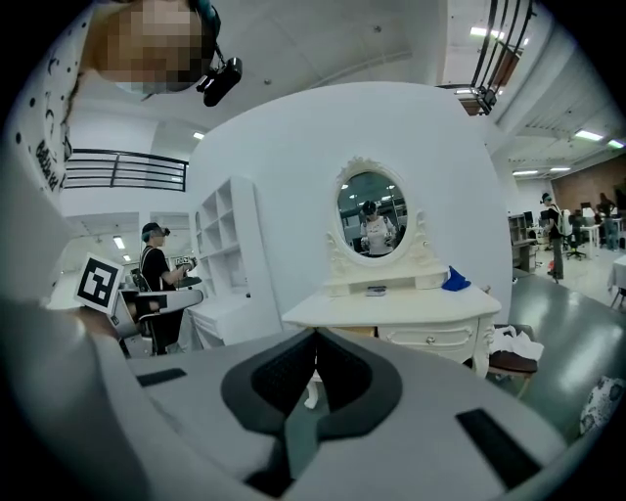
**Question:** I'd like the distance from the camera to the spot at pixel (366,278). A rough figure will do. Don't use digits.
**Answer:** eighty-four centimetres

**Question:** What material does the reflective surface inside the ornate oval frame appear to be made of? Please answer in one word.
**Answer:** Glass

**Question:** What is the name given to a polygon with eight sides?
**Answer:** An octagon

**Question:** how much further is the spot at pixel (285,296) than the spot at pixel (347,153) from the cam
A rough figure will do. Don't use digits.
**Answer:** forty-two centimetres

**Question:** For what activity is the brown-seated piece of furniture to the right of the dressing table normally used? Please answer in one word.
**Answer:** Sitting

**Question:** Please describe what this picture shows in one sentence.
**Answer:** A wide-angle view from a gripper shows a white dressing table with an ornate oval mirror against a curved white wall, with a white shelving unit to the left and several people in a large indoor workspace.

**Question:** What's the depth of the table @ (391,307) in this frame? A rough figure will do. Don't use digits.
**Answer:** sixty centimetres

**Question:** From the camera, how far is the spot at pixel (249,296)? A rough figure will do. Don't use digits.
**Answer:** one hundred twenty-six centimetres

